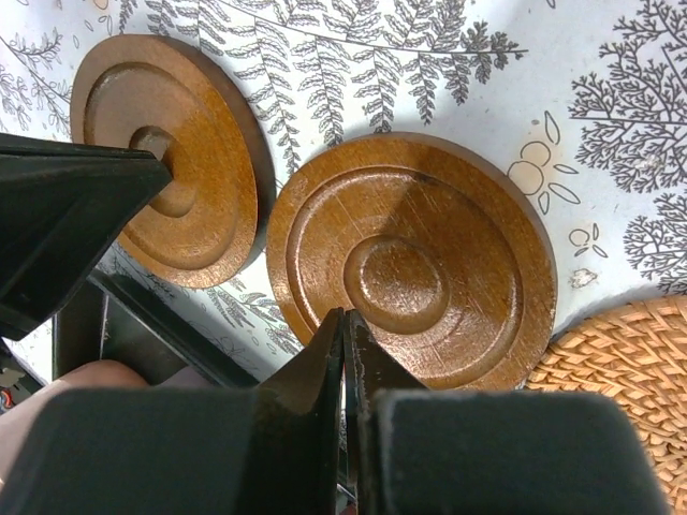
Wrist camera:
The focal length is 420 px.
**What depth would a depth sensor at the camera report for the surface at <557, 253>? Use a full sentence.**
The z-distance from the camera to the surface at <557, 253> is 132 millimeters.

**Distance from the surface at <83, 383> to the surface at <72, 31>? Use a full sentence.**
The estimated distance from the surface at <83, 383> to the surface at <72, 31> is 205 millimeters.

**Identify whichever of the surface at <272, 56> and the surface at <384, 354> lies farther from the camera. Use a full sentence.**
Measured from the camera, the farther of the surface at <272, 56> and the surface at <384, 354> is the surface at <272, 56>.

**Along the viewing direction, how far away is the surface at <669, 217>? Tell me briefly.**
The camera depth at the surface at <669, 217> is 114 millimeters.

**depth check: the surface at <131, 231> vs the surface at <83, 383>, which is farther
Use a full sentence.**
Of the surface at <131, 231> and the surface at <83, 383>, the one with the larger depth is the surface at <83, 383>.

